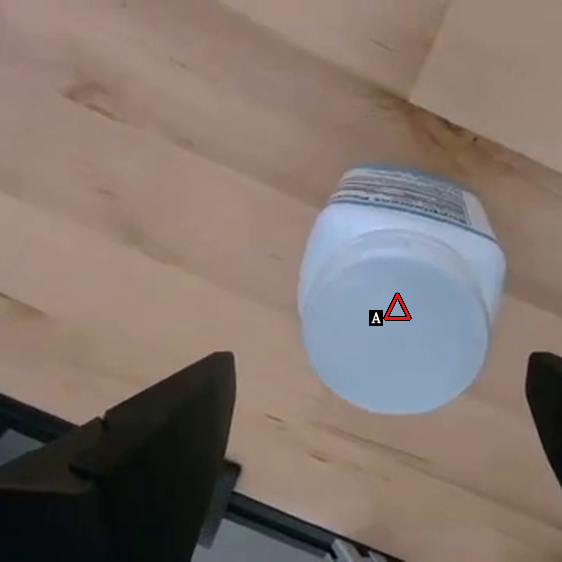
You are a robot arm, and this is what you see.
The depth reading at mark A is 3.7 inches.
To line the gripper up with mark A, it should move 0.0 inches to the right and 0.8 inches up.
